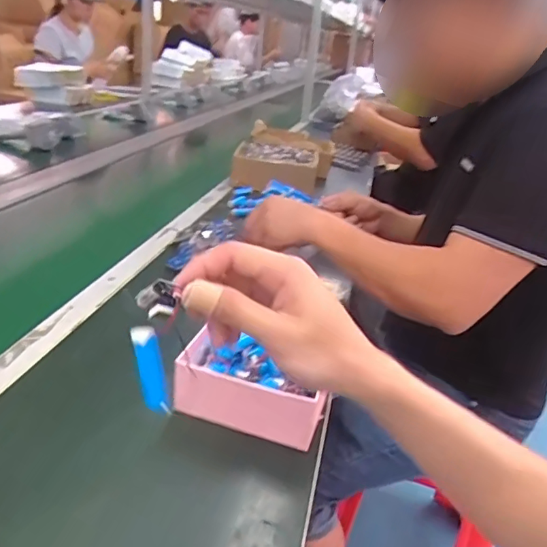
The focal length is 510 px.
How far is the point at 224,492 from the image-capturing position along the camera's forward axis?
1.539 ft

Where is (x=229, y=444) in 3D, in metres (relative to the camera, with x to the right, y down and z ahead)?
(-0.041, 0.160, 0.473)

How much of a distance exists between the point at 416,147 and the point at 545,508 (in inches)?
45.93

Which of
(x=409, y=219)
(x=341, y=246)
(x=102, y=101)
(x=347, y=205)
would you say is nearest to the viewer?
(x=341, y=246)

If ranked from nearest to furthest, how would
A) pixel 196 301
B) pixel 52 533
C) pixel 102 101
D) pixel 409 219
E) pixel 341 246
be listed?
pixel 196 301 < pixel 52 533 < pixel 341 246 < pixel 409 219 < pixel 102 101

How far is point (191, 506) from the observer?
1.538ft

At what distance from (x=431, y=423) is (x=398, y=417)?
21 millimetres

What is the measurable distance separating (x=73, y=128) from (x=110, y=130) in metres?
0.43

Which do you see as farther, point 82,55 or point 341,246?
point 82,55

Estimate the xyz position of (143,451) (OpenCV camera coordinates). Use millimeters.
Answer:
(-122, 167, 474)

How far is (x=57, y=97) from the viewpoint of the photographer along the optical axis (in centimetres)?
188.4

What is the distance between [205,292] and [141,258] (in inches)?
19.57

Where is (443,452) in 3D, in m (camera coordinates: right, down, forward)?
(0.108, 0.115, 0.324)

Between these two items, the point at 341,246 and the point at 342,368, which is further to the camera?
the point at 341,246

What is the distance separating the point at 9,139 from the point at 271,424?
1.11 meters

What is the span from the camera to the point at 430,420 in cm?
31.5

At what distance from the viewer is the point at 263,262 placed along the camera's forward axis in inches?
11.94

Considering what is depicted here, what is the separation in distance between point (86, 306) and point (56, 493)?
0.23 m

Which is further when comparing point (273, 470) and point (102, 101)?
point (102, 101)

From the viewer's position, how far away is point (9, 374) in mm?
511

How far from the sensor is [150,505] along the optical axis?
467 mm

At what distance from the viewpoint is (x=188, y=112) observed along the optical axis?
6.786 feet

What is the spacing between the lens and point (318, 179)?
1240mm
